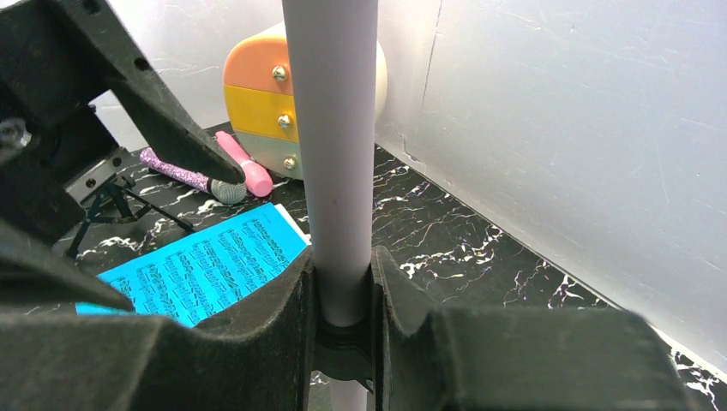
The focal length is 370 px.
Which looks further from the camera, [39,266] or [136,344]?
[39,266]

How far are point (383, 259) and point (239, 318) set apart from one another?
0.059 m

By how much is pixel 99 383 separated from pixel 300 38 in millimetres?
66

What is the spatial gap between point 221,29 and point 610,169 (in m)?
0.743

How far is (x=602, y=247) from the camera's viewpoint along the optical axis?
0.491 m

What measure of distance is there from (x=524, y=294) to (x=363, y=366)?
1.394ft

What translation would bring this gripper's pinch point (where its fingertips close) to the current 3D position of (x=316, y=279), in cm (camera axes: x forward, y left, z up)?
(-2.7, 0.8, -0.6)

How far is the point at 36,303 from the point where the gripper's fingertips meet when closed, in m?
0.156

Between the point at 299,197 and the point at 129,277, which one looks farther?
the point at 299,197

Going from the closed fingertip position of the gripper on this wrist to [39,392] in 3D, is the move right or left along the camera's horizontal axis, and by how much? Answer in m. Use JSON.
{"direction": "left", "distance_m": 0.018}

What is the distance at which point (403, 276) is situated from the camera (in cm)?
10.6

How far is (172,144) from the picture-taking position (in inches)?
8.42

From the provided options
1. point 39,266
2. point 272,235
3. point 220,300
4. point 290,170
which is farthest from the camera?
point 290,170

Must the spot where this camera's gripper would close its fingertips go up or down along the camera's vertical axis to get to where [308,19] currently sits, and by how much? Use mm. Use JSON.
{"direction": "up", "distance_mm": 55}

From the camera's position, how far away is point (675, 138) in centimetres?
38.7

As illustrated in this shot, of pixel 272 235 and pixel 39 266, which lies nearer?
pixel 39 266

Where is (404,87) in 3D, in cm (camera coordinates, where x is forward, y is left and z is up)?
(68.3, -7.4, 22.4)

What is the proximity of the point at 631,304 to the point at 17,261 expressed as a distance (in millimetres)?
601

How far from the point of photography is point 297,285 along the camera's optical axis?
0.325 ft

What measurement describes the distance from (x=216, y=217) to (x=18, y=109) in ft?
1.428

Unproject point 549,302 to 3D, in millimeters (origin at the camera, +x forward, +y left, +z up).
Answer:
(487, -245, -123)

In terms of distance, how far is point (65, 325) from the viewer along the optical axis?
0.108 feet

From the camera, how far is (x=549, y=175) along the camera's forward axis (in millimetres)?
515

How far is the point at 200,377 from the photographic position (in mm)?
46

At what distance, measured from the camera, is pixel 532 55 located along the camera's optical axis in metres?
0.476

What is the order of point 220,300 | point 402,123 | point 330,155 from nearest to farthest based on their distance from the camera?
point 330,155 → point 220,300 → point 402,123

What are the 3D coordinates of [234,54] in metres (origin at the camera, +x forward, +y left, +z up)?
(0.534, 0.188, 0.224)
